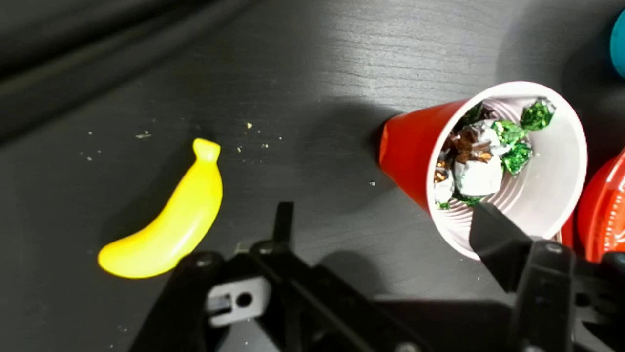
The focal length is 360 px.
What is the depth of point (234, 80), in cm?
22.2
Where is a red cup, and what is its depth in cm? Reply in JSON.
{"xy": [415, 152], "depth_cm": 16.1}
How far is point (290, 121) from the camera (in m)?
0.233
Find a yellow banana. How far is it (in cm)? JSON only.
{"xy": [170, 220], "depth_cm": 21.0}
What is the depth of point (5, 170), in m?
0.208
